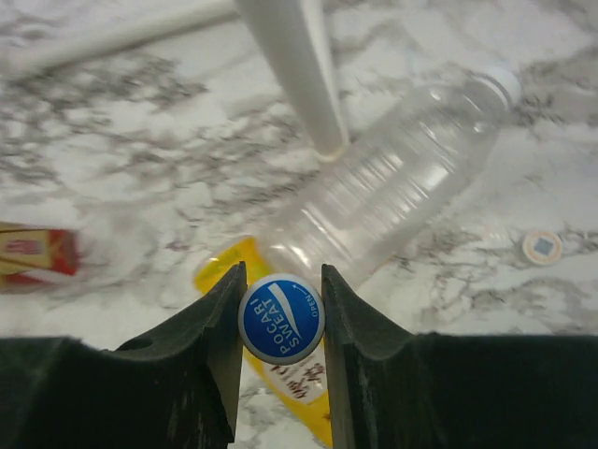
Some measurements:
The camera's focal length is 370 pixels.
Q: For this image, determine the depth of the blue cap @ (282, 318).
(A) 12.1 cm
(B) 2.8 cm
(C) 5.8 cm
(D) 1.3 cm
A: A
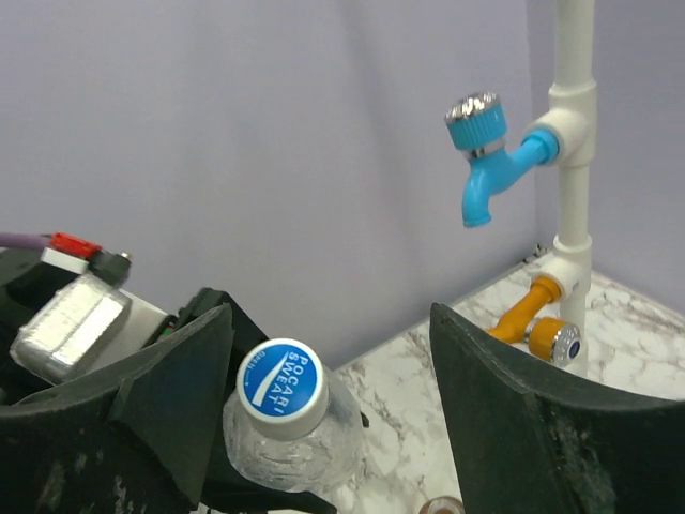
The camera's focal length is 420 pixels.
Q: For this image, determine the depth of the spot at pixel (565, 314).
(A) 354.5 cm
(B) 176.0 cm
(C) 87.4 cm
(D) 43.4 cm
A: D
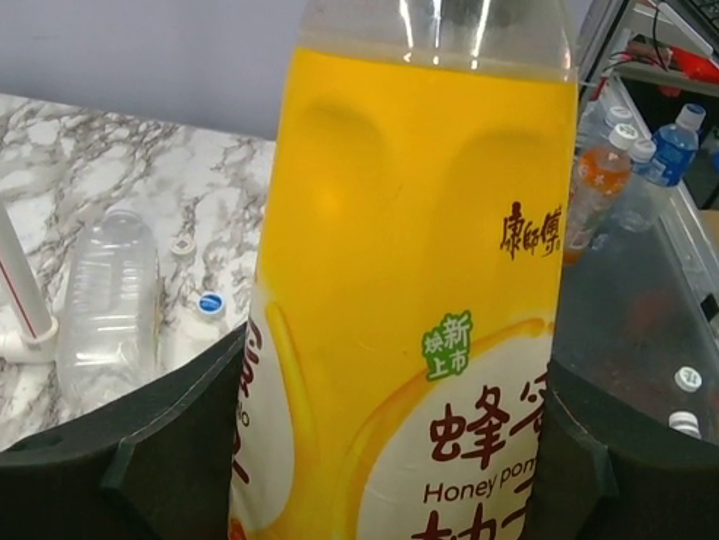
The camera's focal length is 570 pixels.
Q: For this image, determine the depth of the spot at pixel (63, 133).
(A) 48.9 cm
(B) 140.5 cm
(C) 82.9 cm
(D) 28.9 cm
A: C
